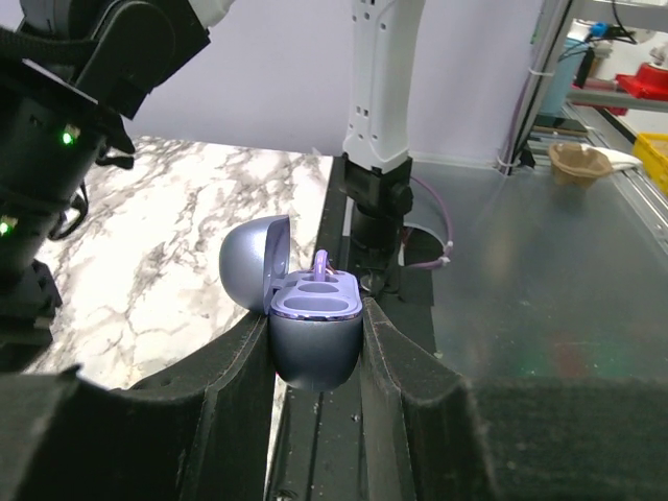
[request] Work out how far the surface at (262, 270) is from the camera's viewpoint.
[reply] 108 mm.
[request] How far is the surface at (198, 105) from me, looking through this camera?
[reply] 780 mm.
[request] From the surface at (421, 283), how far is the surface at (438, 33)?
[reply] 419 mm.
